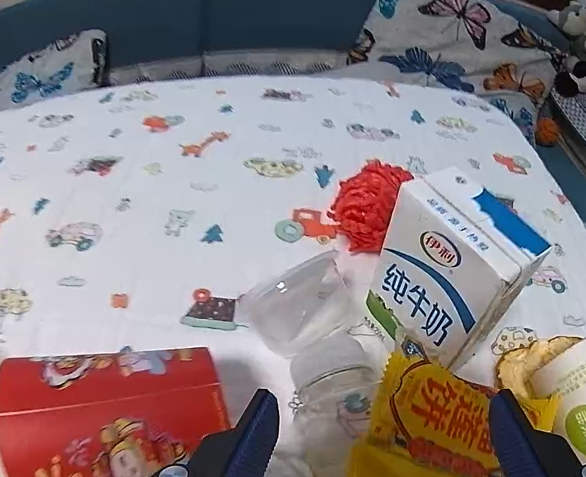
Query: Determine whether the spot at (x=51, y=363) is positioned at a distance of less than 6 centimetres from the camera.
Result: no
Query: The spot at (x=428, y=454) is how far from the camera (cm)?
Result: 12.7 centimetres
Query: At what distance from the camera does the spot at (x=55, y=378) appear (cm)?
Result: 13.9 centimetres
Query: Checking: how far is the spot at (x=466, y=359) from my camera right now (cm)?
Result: 20.4 centimetres
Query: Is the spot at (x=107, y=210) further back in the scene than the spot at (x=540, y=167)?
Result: no
